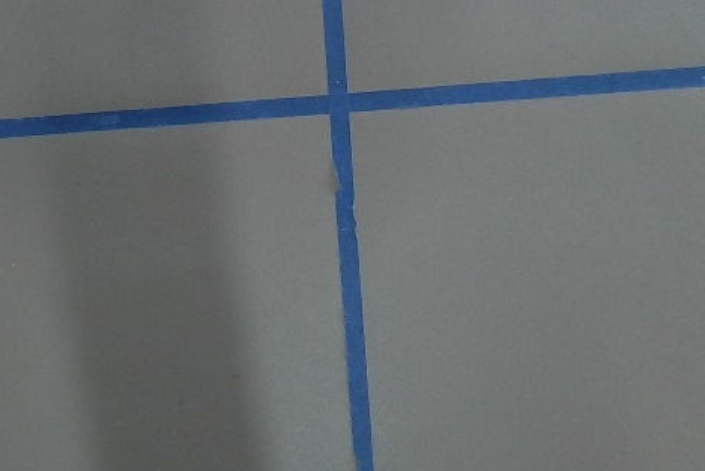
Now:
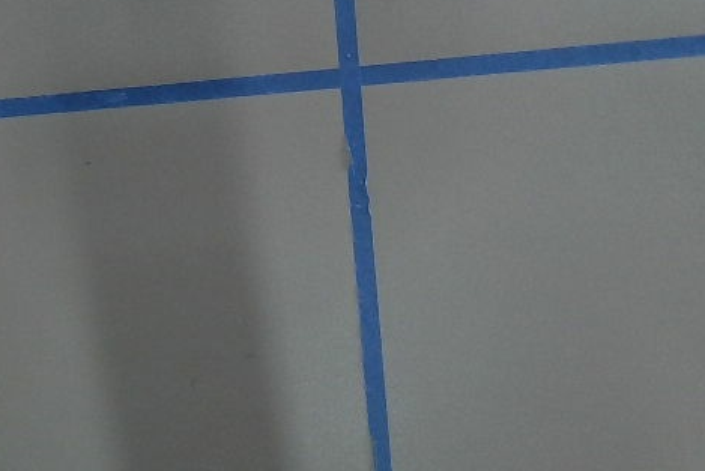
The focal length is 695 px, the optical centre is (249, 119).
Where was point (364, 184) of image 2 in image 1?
[351, 208]
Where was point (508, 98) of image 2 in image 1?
[491, 126]
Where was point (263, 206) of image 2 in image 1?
[252, 229]
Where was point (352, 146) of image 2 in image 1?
[340, 171]
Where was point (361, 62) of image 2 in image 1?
[350, 89]
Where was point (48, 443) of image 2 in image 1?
[35, 462]
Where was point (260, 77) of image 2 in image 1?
[251, 102]
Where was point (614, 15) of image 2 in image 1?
[593, 48]
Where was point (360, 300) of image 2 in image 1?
[345, 322]
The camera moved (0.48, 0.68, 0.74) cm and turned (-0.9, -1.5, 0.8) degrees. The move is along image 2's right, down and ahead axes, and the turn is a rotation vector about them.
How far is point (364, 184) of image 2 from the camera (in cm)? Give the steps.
Match in image 1: (351, 208)
Lens distortion: small
Without the rotation = (351, 208) rotated by (0.9, 1.5, -0.8) degrees = (371, 196)
Parallax in y = 196 − 184 = 12 px
Pixels from centre = 196 − 119 = 77 px
Depth = (focal length × move down − pixels from centre × move ahead) / parallax = (695 × 0.68 − 77 × 0.74) / 12 = (472.6 − 56.98) / 12 = 415.62 / 12 = 34.6 cm
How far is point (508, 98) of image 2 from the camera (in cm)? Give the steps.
Match in image 1: (491, 126)
Lens distortion: small
Without the rotation = (491, 126) rotated by (0.9, 1.5, -0.8) degrees = (512, 112)
Parallax in y = 112 − 98 = 14 px
Pixels from centre = 112 − 119 = -7 px
Depth = (focal length × move down − pixels from centre × move ahead) / parallax = (695 × 0.68 − (-7) × 0.74) / 14 = (472.6 − (-5.18)) / 14 = 477.78 / 14 = 34.1 cm
